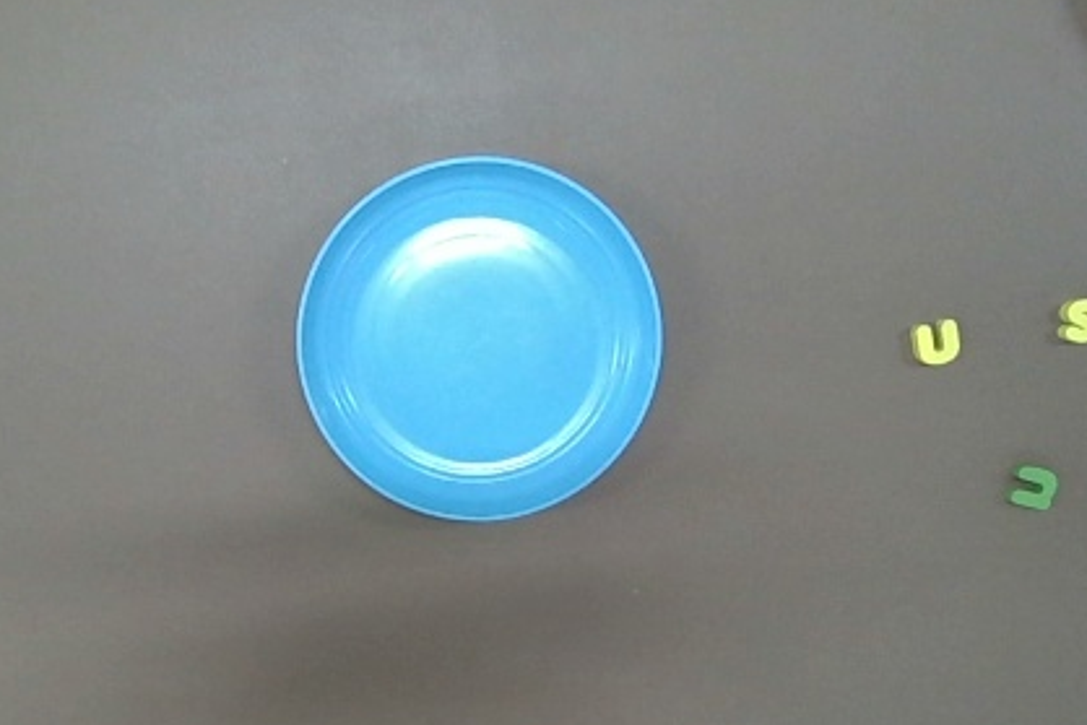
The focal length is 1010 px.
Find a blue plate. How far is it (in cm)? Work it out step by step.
Position in the image: (482, 328)
Opposite edges: (297, 337), (661, 337)
Size in the image = 661 − 297 = 364 px
Physical size ≈ 19.7 cm
Distance = focal length × physical size ÷ size in the image = 1010 × 19.7 ÷ 364 = 54.7 cm
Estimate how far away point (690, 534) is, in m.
0.59
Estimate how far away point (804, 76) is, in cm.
54.7
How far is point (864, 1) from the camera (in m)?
0.54
